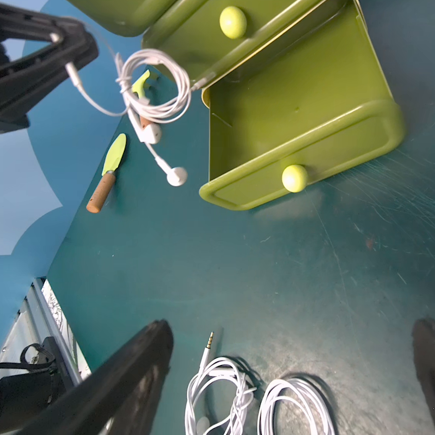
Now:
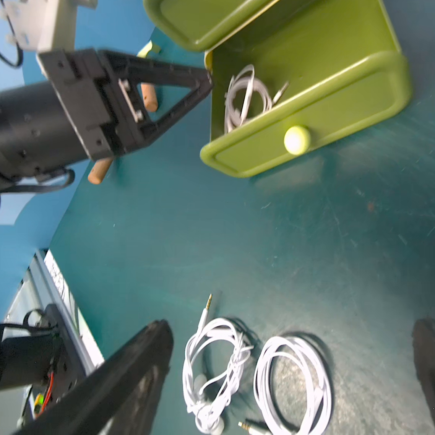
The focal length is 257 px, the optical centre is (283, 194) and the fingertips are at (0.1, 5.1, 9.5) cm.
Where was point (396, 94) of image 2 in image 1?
[390, 134]
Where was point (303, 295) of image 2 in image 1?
[305, 333]
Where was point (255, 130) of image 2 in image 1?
[253, 170]
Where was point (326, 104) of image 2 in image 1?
[322, 145]
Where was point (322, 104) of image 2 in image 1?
[317, 145]
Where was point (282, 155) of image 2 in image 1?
[280, 189]
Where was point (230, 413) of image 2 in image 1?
out of view
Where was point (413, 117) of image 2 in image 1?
[407, 154]
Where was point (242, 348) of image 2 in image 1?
[245, 390]
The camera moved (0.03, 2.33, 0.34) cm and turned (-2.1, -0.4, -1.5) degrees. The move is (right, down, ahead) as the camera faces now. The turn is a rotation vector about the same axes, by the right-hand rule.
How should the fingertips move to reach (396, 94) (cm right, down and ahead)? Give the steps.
In image 1: (390, 134)
Lens distortion: small, but non-square pixels can throw off triangulation
Depth ≈ 20.3 cm
Right of the camera ≈ 8.9 cm
Down from the camera ≈ -7.3 cm
From the fingertips = (right, down, depth) - fingertips = (8.9, -7.3, 20.3) - (0.1, 5.1, 9.5) = (8.8, -12.4, 10.8) cm
If I closed now, would that point be between the fingertips? no
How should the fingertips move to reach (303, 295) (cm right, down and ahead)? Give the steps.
In image 1: (305, 333)
Lens distortion: small, but non-square pixels can throw off triangulation
Depth ≈ 22.5 cm
Right of the camera ≈ 1.7 cm
Down from the camera ≈ 8.2 cm
From the fingertips = (right, down, depth) - fingertips = (1.7, 8.2, 22.5) - (0.1, 5.1, 9.5) = (1.6, 3.1, 13.0) cm
If I closed now, would that point be between the fingertips? no
